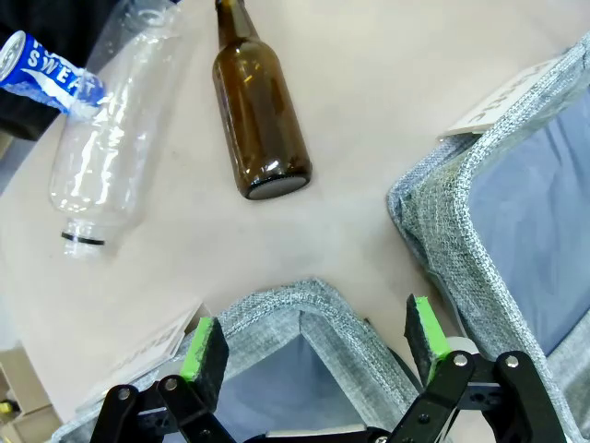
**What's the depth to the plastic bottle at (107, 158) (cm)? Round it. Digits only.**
23

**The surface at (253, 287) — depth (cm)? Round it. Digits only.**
26

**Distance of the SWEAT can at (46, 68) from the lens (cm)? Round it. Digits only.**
22

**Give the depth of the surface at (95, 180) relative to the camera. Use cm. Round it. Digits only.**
22

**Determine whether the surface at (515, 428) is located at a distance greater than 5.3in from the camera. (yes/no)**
no

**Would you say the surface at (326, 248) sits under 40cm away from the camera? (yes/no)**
yes

